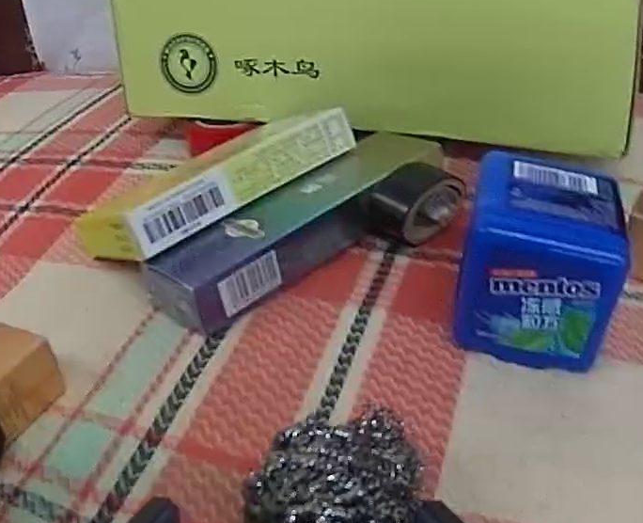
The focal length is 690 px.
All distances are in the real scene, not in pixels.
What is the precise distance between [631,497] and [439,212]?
15.2 cm

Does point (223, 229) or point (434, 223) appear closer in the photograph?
point (223, 229)

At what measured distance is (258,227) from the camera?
27.7 centimetres

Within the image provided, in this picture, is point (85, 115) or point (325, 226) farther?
point (85, 115)

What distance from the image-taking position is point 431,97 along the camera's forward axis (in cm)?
33.6

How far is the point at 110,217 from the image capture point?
0.279 meters

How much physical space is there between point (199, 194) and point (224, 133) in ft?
0.341

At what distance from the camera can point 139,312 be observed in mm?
278

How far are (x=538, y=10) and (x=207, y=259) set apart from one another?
185mm

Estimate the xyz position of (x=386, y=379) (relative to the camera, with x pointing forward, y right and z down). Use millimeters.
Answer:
(236, 22, 40)

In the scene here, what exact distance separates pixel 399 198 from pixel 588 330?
0.324ft

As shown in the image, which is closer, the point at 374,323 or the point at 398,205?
the point at 374,323

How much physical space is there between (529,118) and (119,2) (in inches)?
8.89

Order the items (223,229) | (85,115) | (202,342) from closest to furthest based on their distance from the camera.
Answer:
(202,342)
(223,229)
(85,115)

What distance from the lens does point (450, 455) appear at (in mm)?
208

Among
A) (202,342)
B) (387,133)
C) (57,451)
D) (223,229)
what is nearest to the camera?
(57,451)

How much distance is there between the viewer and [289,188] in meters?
0.302

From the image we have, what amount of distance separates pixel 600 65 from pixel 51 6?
0.457 meters

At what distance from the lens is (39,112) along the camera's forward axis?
0.482m

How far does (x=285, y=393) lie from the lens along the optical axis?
233 millimetres

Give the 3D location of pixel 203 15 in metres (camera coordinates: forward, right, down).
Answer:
(0.349, -0.060, -0.130)

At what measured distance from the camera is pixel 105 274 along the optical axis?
303 millimetres

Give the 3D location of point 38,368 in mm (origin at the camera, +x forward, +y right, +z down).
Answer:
(229, -99, 36)
